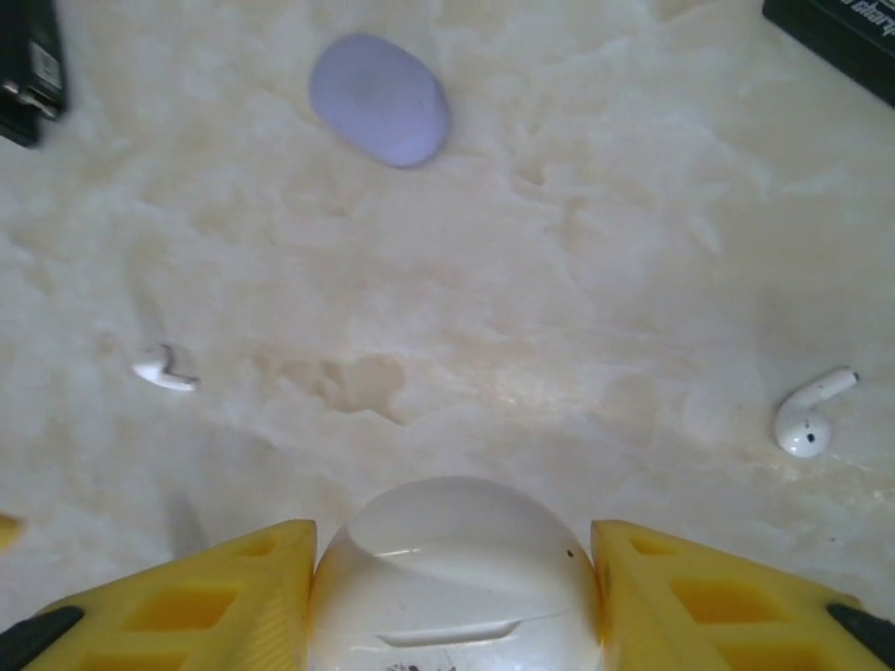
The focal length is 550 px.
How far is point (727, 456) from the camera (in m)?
0.188
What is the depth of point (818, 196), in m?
0.185
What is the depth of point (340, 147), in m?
0.245
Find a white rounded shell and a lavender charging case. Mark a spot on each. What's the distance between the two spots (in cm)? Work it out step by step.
White rounded shell: pixel (448, 537), depth ≈ 8.5 cm
Lavender charging case: pixel (379, 98), depth ≈ 21.1 cm
Offset across the image ≈ 12.6 cm
Depth offset = 21.1 - 8.5 = 12.6 cm
Straight-line distance = sqrt(offset across the image^2 + depth offset^2) = sqrt(12.6^2 + 12.6^2) = 17.8 cm
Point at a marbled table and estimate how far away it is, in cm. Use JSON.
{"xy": [588, 252], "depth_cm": 20.8}
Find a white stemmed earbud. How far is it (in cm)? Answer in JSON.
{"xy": [165, 369], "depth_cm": 26.6}
